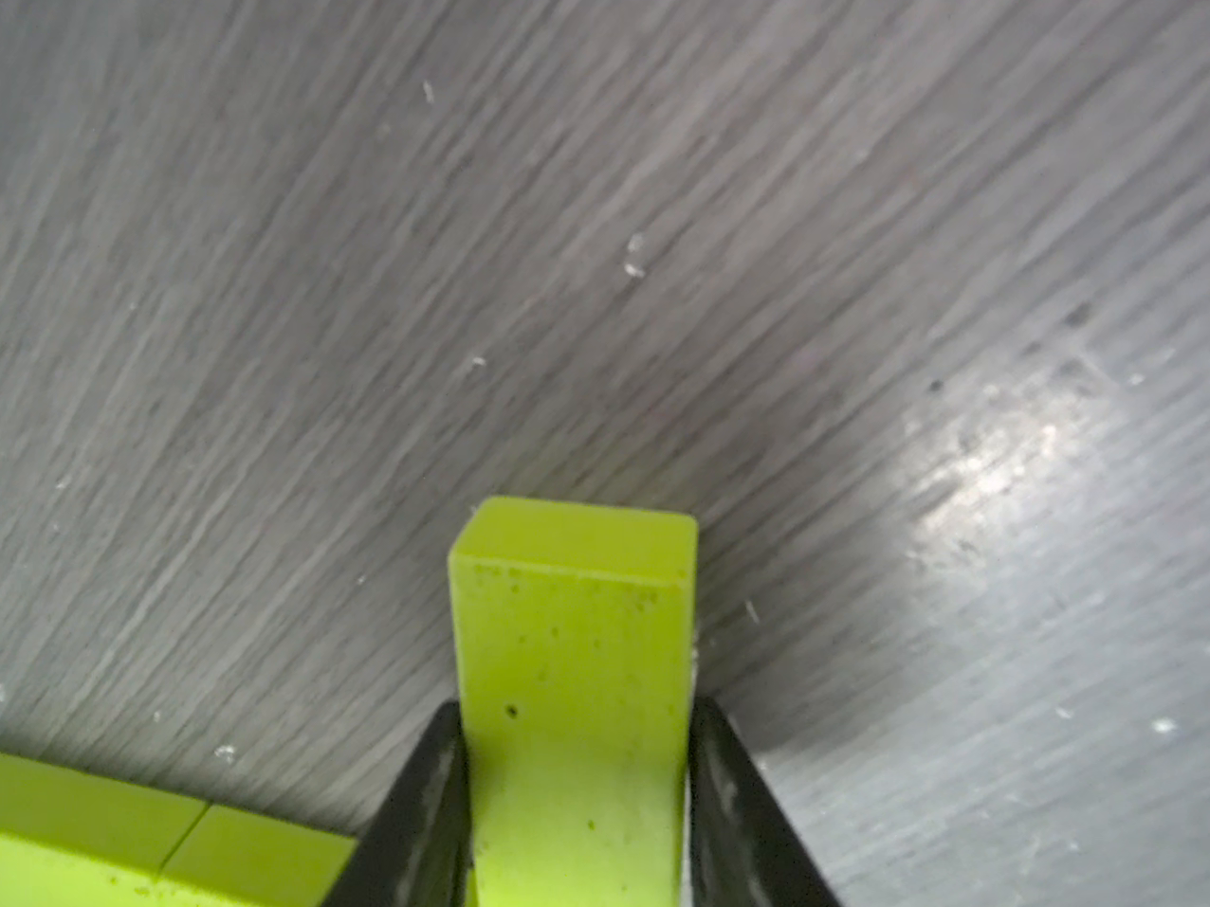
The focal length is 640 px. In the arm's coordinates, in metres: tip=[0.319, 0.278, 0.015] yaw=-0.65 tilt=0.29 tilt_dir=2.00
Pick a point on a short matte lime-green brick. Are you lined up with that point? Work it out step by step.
Short matte lime-green brick: at (570, 578)
Going straight down, the gripper lands at: (600, 730)
Error right in the image ≈ 0.000 m
Error up in the image ≈ 0.034 m
Image right, in the arm's axes = (cos(yaw), sin(yaw)) = (cos(-0.65), sin(-0.65)) = (0.796, -0.605)
Image up, in the arm's axes = (-sin(yaw), cos(yaw)) = (0.605, 0.796)
Move = error right × image right + error up × image up = 0.000 × (0.796, -0.605) + 0.034 × (0.605, 0.796) = (0.021, 0.027) m
New position = tip + move = (0.319, 0.278) + (0.021, 0.027) = (0.340, 0.305) m
Distance to move = √(0.021² + 0.027²) = 0.034 m
Lined up (within 0.02 m)? 0.034 ≥ 0.02, so no
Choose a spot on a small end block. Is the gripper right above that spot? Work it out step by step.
Small end block: at (247, 878)
Going straight down, the gripper lands at: (600, 730)
Error right in the image ≈ -0.062 m
Error up in the image ≈ -0.039 m
Image right, in the arm's axes = (cos(yaw), sin(yaw)) = (cos(-0.65), sin(-0.65)) = (0.796, -0.605)
Image up, in the arm's axes = (-sin(yaw), cos(yaw)) = (0.605, 0.796)
Move = error right × image right + error up × image up = -0.062 × (0.796, -0.605) + (-0.039) × (0.605, 0.796) = (-0.073, 0.006) m
New position = tip + move = (0.319, 0.278) + (-0.073, 0.006) = (0.246, 0.284) m
Distance to move = √((-0.073)² + 0.006²) = 0.073 m
Lined up (within 0.02 m)? 0.073 ≥ 0.02, so no
